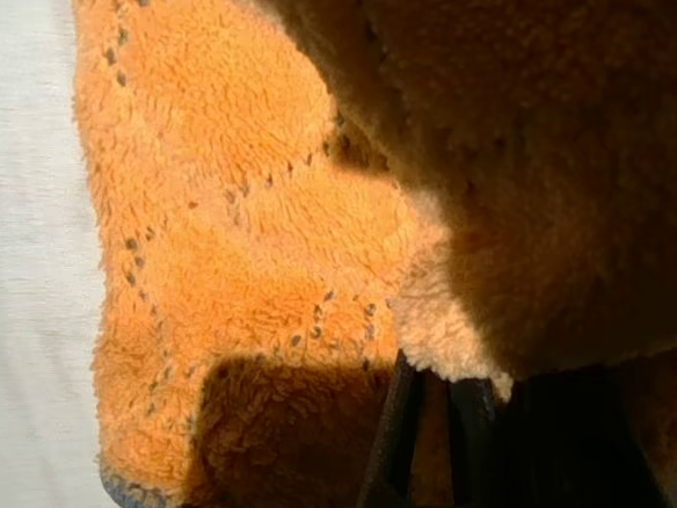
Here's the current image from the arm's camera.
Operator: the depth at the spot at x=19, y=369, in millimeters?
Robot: Close to 159 mm.
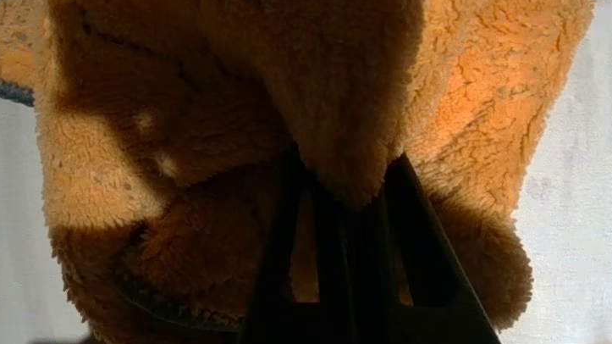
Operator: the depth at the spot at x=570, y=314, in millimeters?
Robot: Close to 176 mm.
